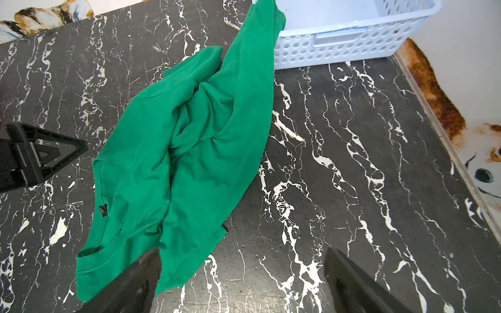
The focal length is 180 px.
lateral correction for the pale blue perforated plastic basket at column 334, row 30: right
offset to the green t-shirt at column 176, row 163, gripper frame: left 117 mm, down 54 mm and forward 204 mm
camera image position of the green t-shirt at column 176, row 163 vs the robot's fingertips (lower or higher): higher
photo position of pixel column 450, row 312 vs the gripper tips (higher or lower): lower
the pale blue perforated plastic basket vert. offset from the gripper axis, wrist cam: up 130 mm
